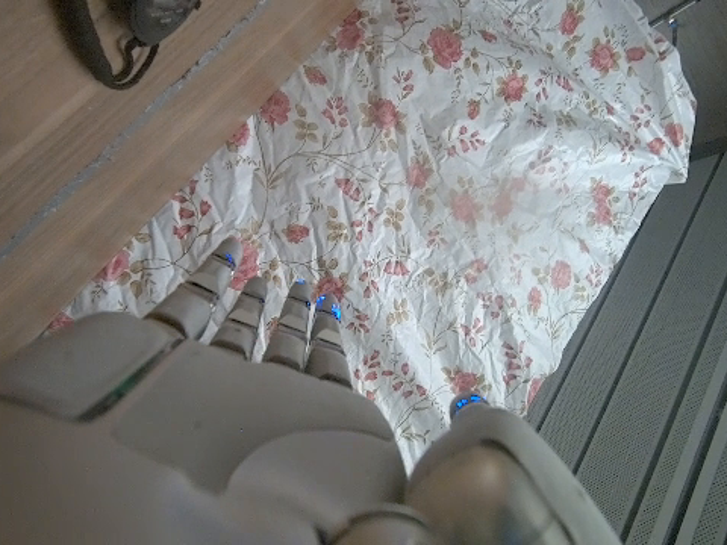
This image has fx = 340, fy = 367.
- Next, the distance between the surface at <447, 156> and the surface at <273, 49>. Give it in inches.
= 15.3
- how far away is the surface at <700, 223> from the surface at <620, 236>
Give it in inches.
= 49.0
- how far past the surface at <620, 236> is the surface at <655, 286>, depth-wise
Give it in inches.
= 30.2
